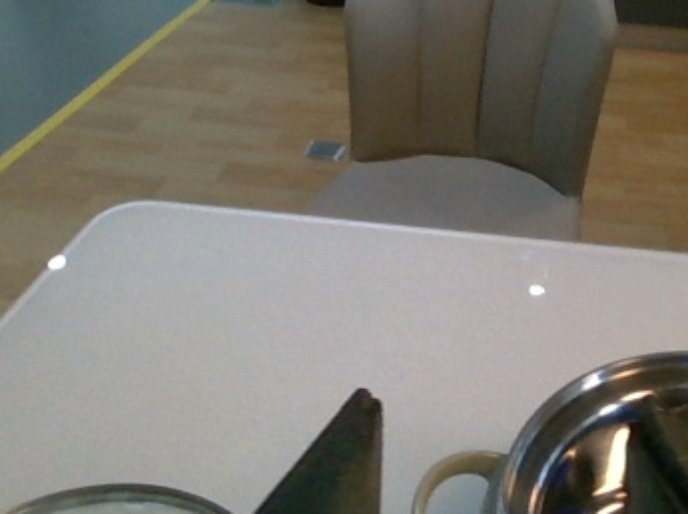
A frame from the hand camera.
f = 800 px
[request] If I'm looking through this camera, how far away is the spot at (x=322, y=379) in inches?
[reply] Somewhere near 24.3 inches.
[request] How far back from the lens is the spot at (x=100, y=339) in inches?
[reply] It's roughly 26.2 inches from the lens.
[request] How much depth separates the spot at (x=118, y=214) from the spot at (x=535, y=98) in inches?
[reply] Depth difference is 22.4 inches.
[request] What's the depth of the spot at (x=473, y=118) in this frame in inches?
[reply] Somewhere near 58.0 inches.
[request] Could you work out the distance between the spot at (x=322, y=379) and the spot at (x=535, y=98) in inches?
[reply] ~36.8 inches
